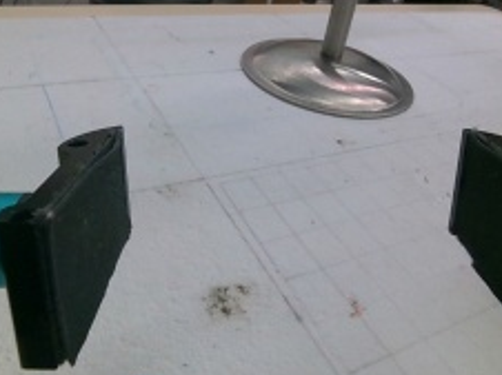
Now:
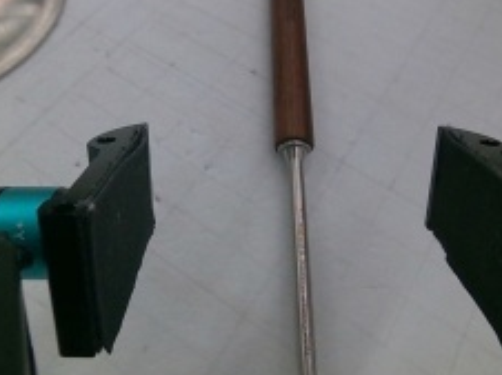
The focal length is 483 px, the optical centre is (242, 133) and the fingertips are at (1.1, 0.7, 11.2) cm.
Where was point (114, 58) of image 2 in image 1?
[443, 137]
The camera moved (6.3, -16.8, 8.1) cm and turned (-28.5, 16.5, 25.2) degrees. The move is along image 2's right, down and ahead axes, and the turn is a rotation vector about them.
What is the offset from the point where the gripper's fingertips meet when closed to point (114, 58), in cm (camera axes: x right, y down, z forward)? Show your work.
In image 1: (443, 137)
Lens distortion: small
Corrected for the turn = (443, 137) rotated by (28.5, -16.5, -25.2) degrees = (240, -176)
Parallax in y = -176 - 58 = -234 px
Pixels from centre = -176 - 133 = -309 px
Depth = (focal length × move down - pixels from centre × move ahead) / parallax = (483 × (-16.8) - (-309) × 8.1) / (-234) = (-8114.4 - (-2502.9)) / (-234) = -5611.5 / (-234) = 24.0 cm
Right of the camera = (x - centre x) × depth / focal length = (114 - 242) × 24.0 / 483 = -6.4 cm
Down from the camera = (y - centre y) × depth / focal length = (58 - 133) × 24.0 / 483 = -3.7 cm
Offset = (right, down, depth) - fingertips = (-6.4, -3.7, 24.0) - (1.1, 0.7, 11.2) = (-7.5, -4.4, 12.8) cm
Between the fingers? no
